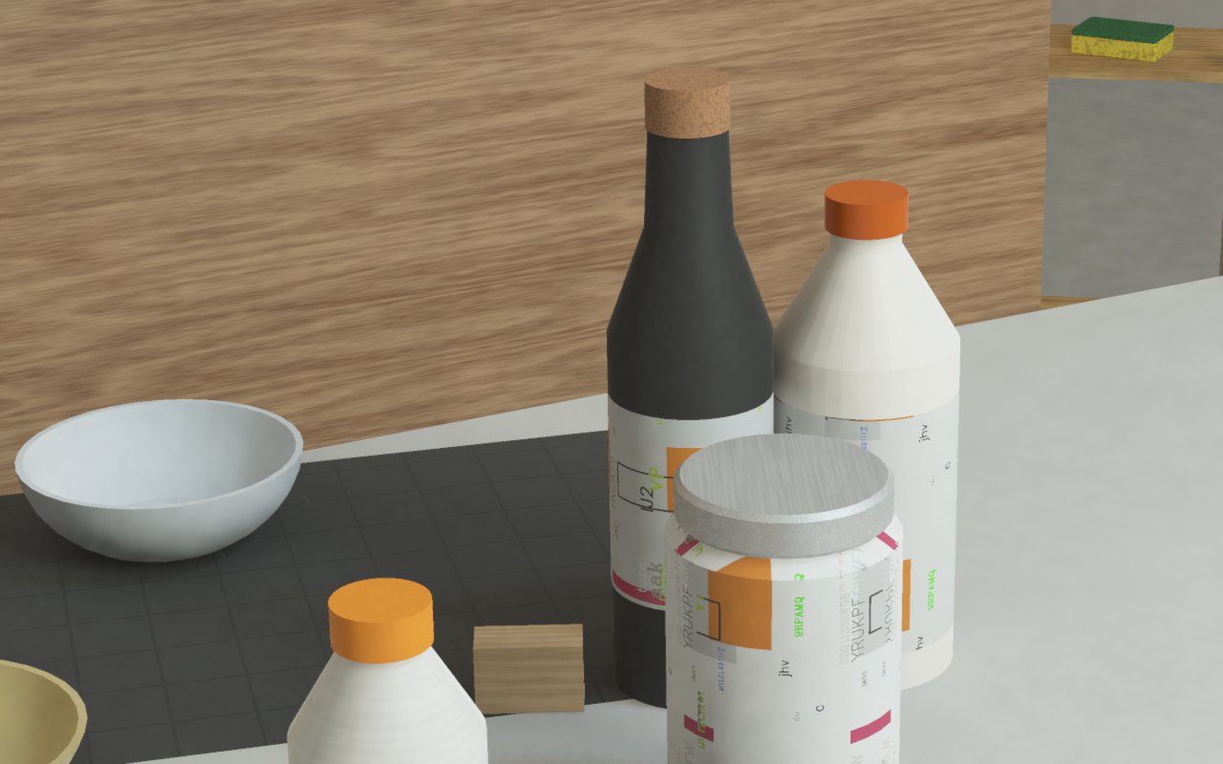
[request] Does the jar near (783, 604) fall at a range of less than 2000mm from the camera? Return JSON.
[reply] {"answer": true}
[request] Give me the range from the camera to the bowl near (160, 473). Report lengths in millimeters. Return JSON.
[reply] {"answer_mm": 1284}
[request] Give me the range from the camera to the bottle near (676, 353). Report lengths in millimeters. Return JSON.
[reply] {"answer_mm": 1045}
[request] how far away is the block near (528, 668) from the camera in this shot
Report lengths in millimeters. Return JSON.
[reply] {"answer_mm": 1089}
[request] Estimate the distance between the camera and the point at (35, 190). Report lengths in millimeters. Return JSON.
[reply] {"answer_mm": 1615}
[request] between the point at (814, 441) and the point at (623, 258) which is further from camera
Return JSON.
[reply] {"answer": "point at (623, 258)"}
[request] I'm checking: the point at (287, 429) further than 2400mm from the camera? Return JSON.
[reply] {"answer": false}
